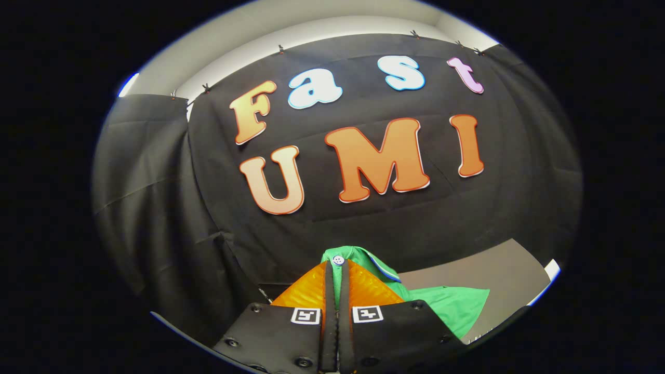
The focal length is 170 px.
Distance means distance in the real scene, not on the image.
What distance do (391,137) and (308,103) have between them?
38.9cm

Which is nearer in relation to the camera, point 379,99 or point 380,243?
point 379,99

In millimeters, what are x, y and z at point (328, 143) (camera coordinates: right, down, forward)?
(-37, -211, 644)

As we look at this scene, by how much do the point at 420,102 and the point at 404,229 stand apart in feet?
2.100

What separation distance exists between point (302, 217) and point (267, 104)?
649 mm

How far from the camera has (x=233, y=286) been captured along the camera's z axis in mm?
653

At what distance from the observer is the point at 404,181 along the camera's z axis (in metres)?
0.632

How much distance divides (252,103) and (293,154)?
16.24 inches

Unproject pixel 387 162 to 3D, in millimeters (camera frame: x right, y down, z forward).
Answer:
(194, -123, 625)

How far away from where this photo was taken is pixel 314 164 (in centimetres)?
67.2

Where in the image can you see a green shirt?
[447,306]

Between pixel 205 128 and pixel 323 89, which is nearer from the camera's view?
pixel 323 89

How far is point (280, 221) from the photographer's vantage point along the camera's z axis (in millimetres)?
768

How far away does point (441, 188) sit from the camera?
61.4 centimetres

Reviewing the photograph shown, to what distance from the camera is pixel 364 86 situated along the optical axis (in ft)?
1.884

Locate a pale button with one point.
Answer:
[338, 259]

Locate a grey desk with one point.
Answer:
[483,270]

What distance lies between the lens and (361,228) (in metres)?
0.708

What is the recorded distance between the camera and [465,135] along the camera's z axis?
1.783 feet

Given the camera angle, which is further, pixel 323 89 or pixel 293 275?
pixel 293 275
